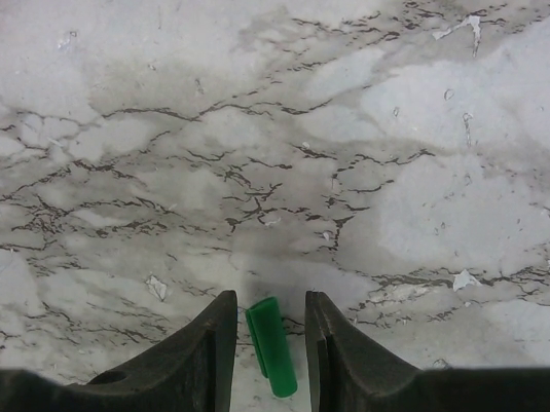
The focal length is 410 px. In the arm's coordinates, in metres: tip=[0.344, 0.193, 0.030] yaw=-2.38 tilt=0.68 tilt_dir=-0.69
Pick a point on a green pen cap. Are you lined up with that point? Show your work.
Green pen cap: pixel (263, 315)
Spot straight below the gripper: (275, 286)
Offset right in the picture: about -0.004 m
Offset up in the picture: about -0.010 m
Picture right, in the arm's axes = (cos(yaw), sin(yaw)) = (cos(-2.38), sin(-2.38)) = (-0.724, -0.690)
Picture up, in the arm's axes = (-sin(yaw), cos(yaw)) = (0.690, -0.724)
Move = offset right * picture right + offset up * picture up = -0.004 * (-0.724, -0.690) + (-0.010) * (0.690, -0.724) = (-0.004, 0.010) m
Goal = tip + move = (0.344, 0.193) + (-0.004, 0.010) = (0.340, 0.203) m
Length of the move = sqrt((-0.004)^2 + 0.010^2) = 0.011 m
Lined up (within 0.02 m)? 0.011 < 0.02, so yes
